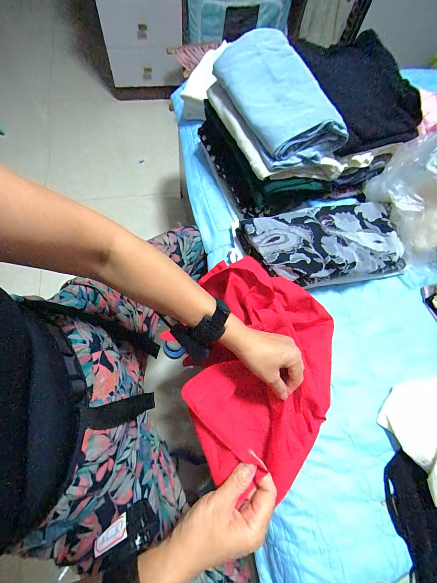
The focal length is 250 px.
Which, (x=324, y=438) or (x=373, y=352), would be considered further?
(x=373, y=352)

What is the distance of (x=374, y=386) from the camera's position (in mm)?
473

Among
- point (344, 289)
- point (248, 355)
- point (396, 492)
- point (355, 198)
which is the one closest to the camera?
point (248, 355)

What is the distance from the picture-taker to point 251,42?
523 millimetres

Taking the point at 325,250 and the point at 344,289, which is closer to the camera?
the point at 325,250

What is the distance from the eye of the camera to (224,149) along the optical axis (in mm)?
592

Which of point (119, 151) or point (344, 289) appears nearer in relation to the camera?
point (344, 289)

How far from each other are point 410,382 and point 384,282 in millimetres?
217

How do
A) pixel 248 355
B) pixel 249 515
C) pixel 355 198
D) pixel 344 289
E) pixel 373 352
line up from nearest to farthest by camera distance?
1. pixel 249 515
2. pixel 248 355
3. pixel 373 352
4. pixel 344 289
5. pixel 355 198

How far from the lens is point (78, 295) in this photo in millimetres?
463

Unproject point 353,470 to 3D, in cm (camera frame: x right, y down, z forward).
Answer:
(21.7, 29.2, 40.5)

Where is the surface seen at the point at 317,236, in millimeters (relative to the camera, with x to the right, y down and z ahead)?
(189, -104, 508)

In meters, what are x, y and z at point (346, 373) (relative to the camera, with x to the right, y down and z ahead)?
(0.237, 0.155, 0.477)

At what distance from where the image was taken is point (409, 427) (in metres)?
0.433

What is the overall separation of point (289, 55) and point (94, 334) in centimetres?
62.9

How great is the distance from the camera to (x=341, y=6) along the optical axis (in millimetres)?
1566

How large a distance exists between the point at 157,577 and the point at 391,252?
2.044 ft

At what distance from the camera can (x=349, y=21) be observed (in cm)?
171.5

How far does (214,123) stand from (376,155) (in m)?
0.371

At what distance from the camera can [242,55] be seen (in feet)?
1.722

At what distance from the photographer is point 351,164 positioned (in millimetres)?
593

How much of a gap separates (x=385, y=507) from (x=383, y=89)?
777mm

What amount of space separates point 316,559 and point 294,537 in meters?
0.035
